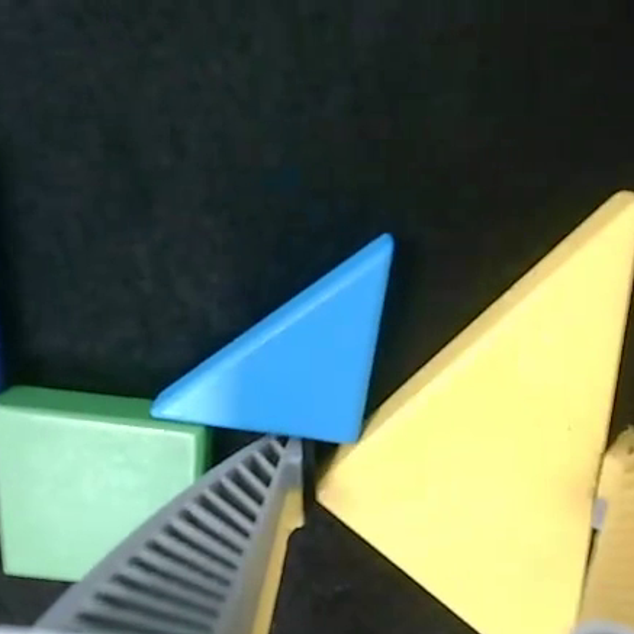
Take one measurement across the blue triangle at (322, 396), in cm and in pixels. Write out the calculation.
Actual size ≈ 2.4 cm
Edges: (265, 316), (354, 440)
Size in pixels = sqrt((354 - 265)^2 + (440 - 316)^2) = 153 px
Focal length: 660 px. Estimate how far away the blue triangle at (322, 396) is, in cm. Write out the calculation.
Distance = focal length * actual size / size in pixels = 660 * 2.4 / 153 = 10.4 cm
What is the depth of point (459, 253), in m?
0.099
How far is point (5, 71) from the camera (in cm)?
9.1
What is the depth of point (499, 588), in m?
0.116
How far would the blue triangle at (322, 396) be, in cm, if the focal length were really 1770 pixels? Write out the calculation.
Distance = focal length * actual size / size in pixels = 1770 * 2.4 / 153 = 27.8 cm
